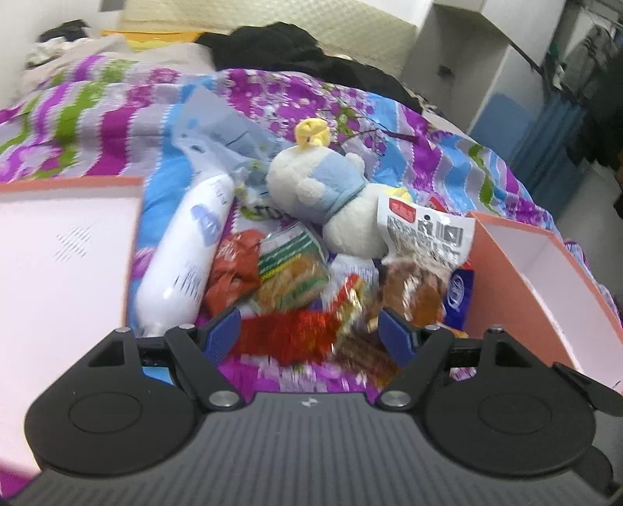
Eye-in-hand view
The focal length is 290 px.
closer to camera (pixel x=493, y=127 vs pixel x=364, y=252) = pixel x=364, y=252
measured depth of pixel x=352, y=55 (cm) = 153.6
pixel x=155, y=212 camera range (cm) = 32.9
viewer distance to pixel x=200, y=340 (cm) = 10.0
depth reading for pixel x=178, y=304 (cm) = 21.3
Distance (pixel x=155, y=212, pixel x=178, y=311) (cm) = 17.6
